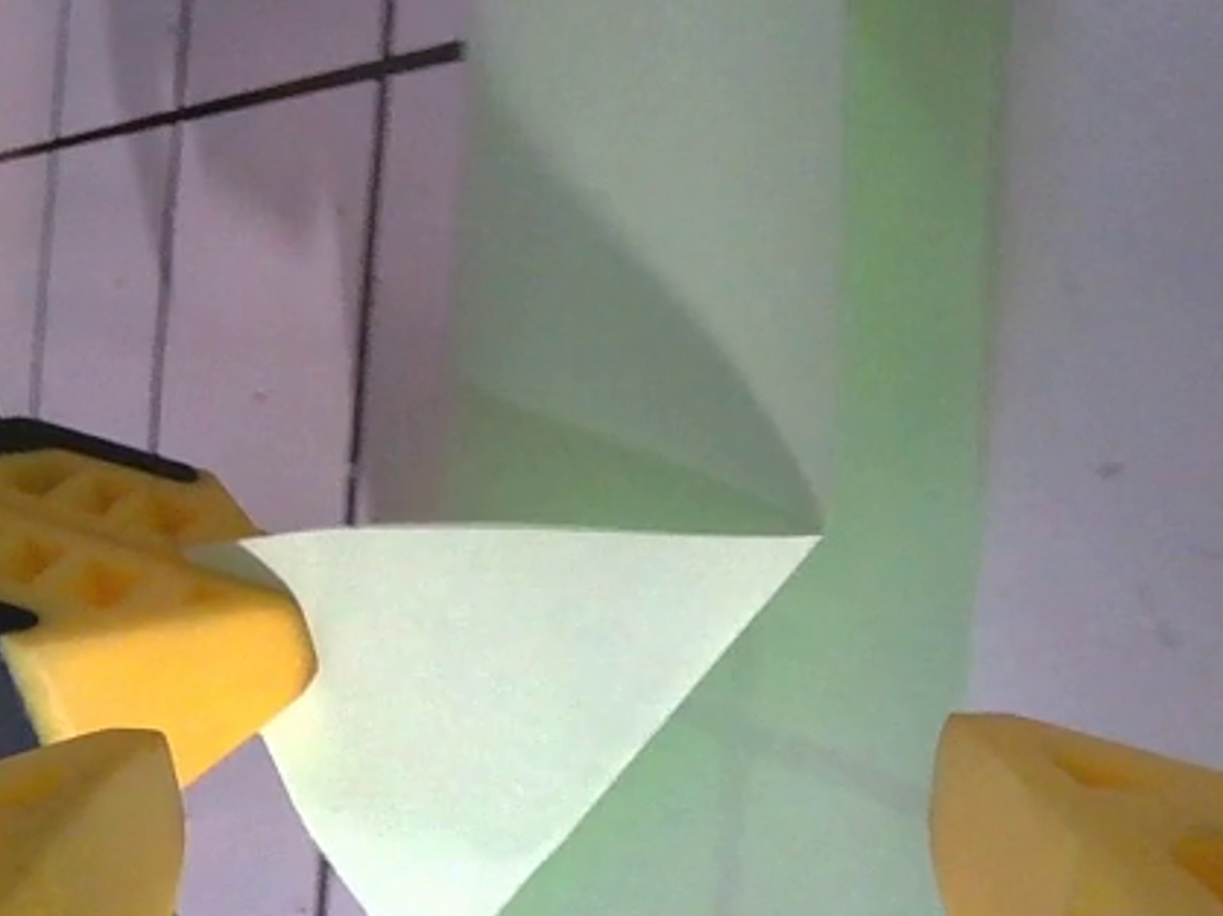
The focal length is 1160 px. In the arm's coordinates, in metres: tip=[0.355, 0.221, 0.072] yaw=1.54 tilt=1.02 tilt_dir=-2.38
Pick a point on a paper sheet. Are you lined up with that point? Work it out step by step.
Paper sheet: pixel (729, 264)
Going straight down, the gripper lands at: (945, 713)
Gap right in the image ≈ -0.025 m
Gap up in the image ≈ 0.057 m
Image right, in the arm's axes = (cos(yaw), sin(yaw)) = (cos(1.54), sin(1.54)) = (0.031, 1.000)
Image up, in the arm's axes = (-sin(yaw), cos(yaw)) = (-1.000, 0.031)
Move = gap right × image right + gap up × image up = -0.025 × (0.031, 1.000) + 0.057 × (-1.000, 0.031) = (-0.058, -0.023) m
Goal = tip + move = (0.355, 0.221) + (-0.058, -0.023) = (0.297, 0.198) m
Distance to move = √((-0.058)² + (-0.023)²) = 0.062 m
Lined up (within 0.02 m)? 0.062 ≥ 0.02, so no
